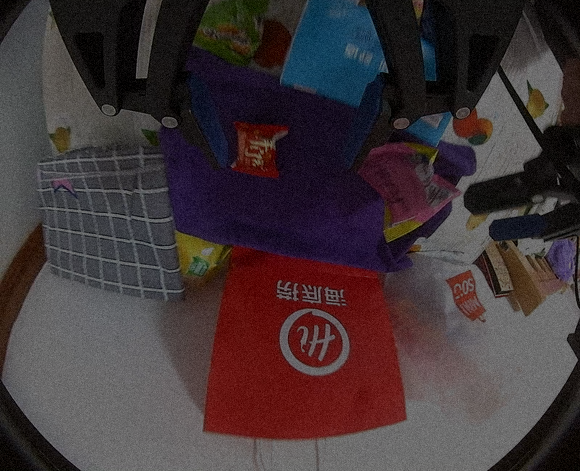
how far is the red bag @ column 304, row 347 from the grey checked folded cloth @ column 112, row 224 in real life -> Roughly 31.4 cm in a straight line.
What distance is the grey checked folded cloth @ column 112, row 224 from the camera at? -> Roughly 26.1 cm from the viewpoint.
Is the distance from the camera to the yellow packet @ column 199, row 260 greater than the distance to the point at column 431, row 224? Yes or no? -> yes
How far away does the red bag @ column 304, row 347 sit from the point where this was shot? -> 21.6 cm.
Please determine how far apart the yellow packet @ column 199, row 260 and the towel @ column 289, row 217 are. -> About 14.4 cm, straight-line.
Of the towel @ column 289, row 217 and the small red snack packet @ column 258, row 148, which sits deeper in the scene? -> The towel is further away.
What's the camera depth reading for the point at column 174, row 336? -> 28.2 cm from the camera.
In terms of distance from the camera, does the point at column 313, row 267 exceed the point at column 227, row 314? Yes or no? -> yes
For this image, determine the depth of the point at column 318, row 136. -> 22.3 cm, roughly.
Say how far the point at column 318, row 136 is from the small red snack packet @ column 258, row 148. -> Looks like 6.5 cm.
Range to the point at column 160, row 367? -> Maybe 23.9 cm.
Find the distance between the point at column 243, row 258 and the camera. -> Its depth is about 29.4 cm.
